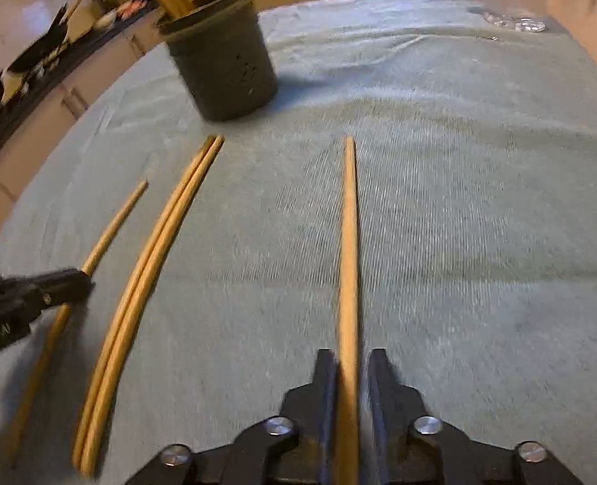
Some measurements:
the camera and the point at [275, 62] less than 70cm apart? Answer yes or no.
yes
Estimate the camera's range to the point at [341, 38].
30.5cm
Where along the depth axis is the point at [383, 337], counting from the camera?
12.5cm
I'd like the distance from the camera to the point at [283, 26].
37.8cm
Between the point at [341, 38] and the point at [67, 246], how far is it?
32.0cm
